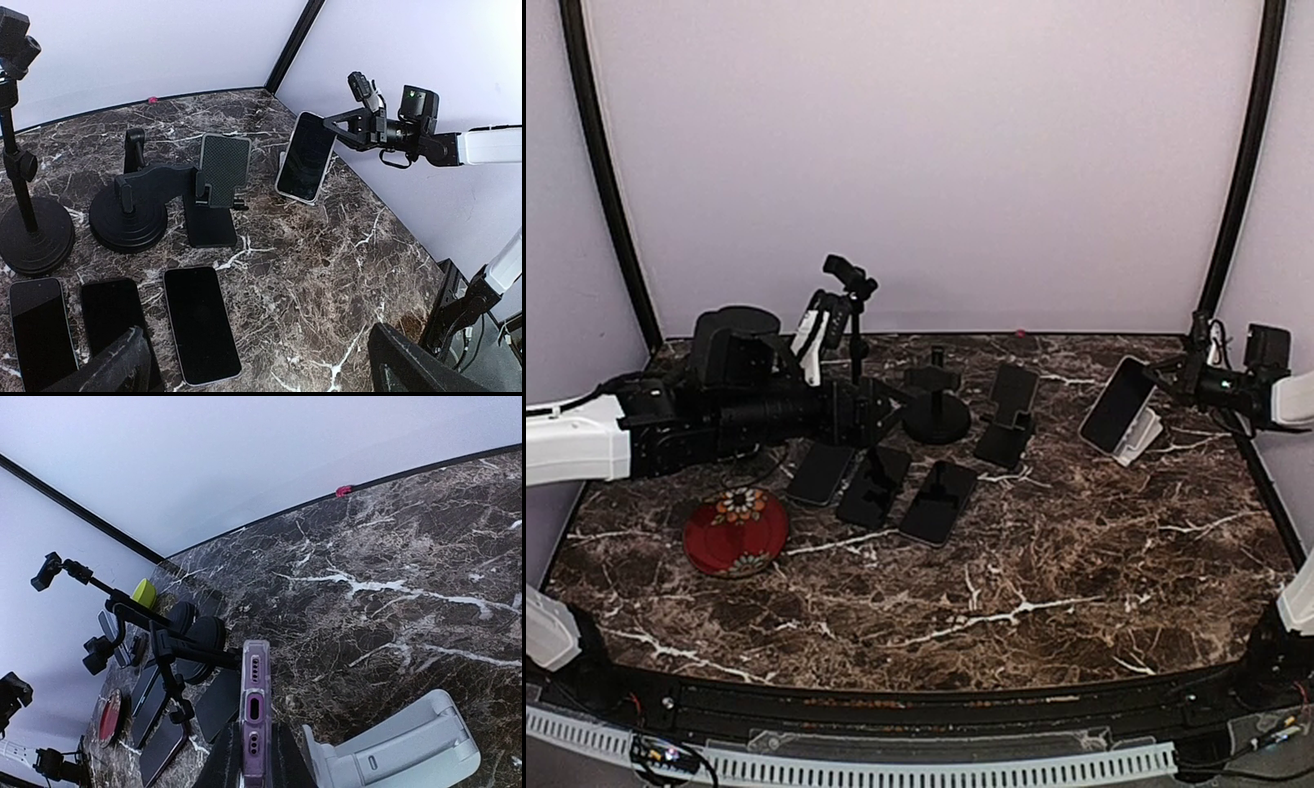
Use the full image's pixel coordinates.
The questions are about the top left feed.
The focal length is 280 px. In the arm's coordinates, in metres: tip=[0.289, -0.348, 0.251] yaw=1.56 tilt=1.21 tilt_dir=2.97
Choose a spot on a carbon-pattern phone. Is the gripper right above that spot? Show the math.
Carbon-pattern phone: pixel (306, 159)
Going straight down, the gripper lands at: (175, 383)
Error right in the image ≈ 0.152 m
Error up in the image ≈ 0.342 m
Image right, in the arm's axes = (cos(yaw), sin(yaw)) = (cos(1.56), sin(1.56)) = (0.011, 1.000)
Image up, in the arm's axes = (-sin(yaw), cos(yaw)) = (-1.000, 0.011)
Move = error right · image right + error up · image up = 0.152 · (0.011, 1.000) + 0.342 · (-1.000, 0.011) = (-0.340, 0.156) m
New position = tip + move = (0.289, -0.348) + (-0.340, 0.156) = (-0.051, -0.192) m
Length of the move = √((-0.340)² + 0.156²) = 0.374 m
Lined up (within 0.02 m)? 0.374 ≥ 0.02, so no
